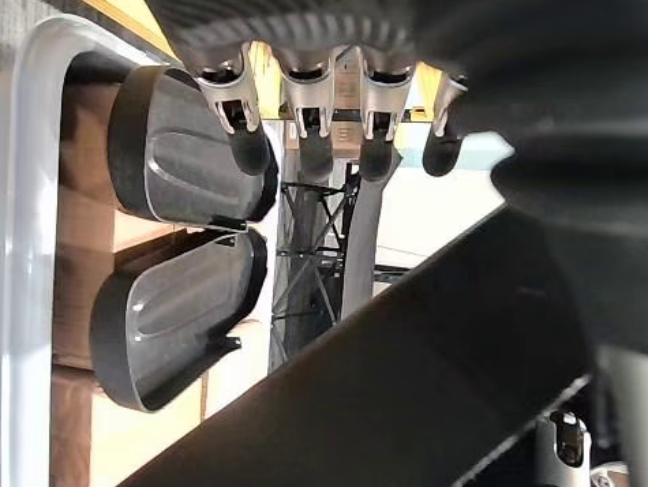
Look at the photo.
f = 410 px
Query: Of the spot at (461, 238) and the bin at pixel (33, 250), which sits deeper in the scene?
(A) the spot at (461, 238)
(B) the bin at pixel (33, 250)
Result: (B)
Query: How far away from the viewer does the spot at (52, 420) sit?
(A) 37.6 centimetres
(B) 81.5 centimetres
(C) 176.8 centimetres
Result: (A)
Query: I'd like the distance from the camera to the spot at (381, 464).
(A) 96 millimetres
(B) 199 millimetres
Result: (A)
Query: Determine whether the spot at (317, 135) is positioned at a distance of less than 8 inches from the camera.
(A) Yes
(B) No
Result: (A)
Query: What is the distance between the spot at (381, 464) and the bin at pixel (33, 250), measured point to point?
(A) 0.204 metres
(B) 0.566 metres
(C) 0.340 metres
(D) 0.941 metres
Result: (C)
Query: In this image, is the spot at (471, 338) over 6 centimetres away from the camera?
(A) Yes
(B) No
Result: (A)
